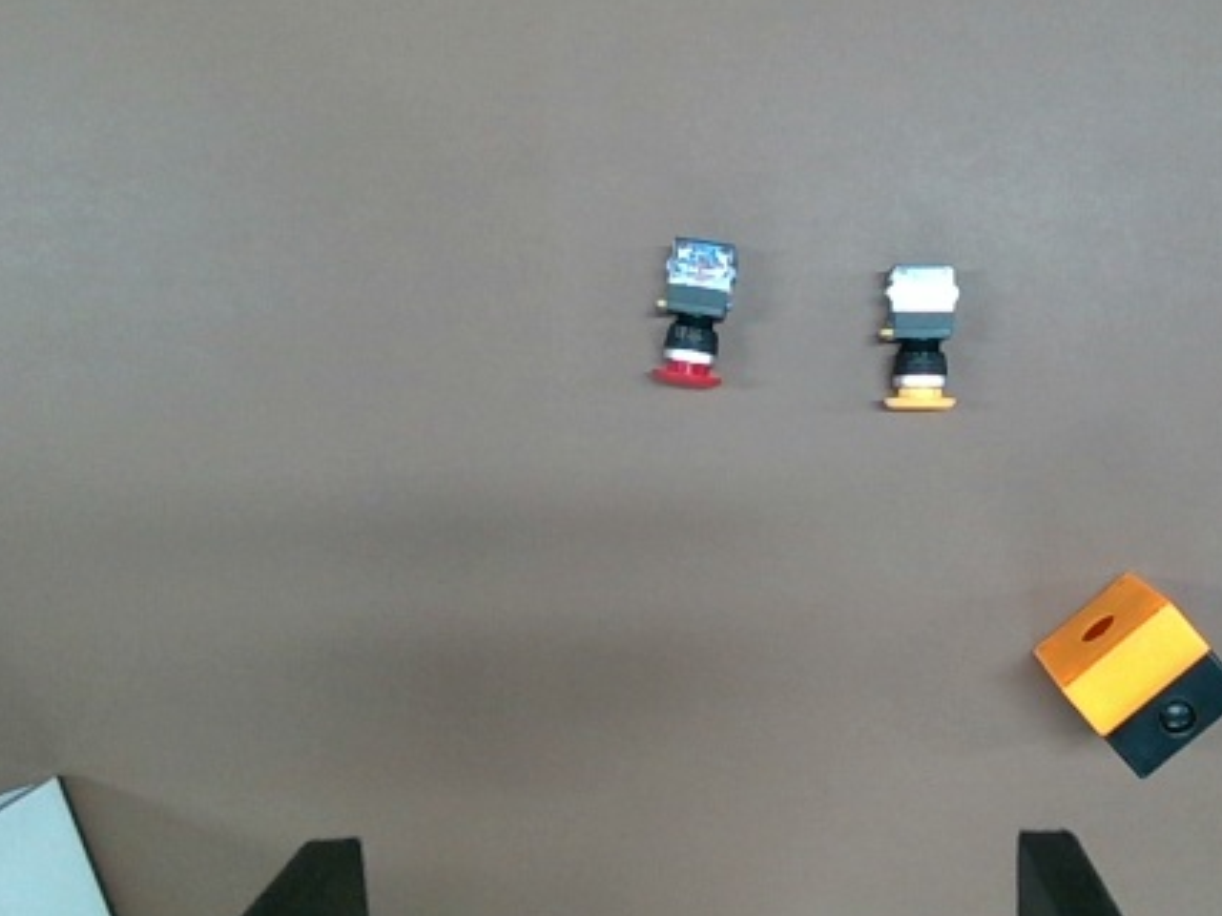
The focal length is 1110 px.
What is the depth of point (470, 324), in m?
0.63
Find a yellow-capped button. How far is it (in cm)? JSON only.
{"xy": [922, 333], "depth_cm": 60.0}
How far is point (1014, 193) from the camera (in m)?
0.61
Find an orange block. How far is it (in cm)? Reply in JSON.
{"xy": [1137, 671], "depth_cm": 56.6}
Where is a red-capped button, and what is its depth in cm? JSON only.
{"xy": [693, 313], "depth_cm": 60.0}
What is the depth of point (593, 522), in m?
0.64
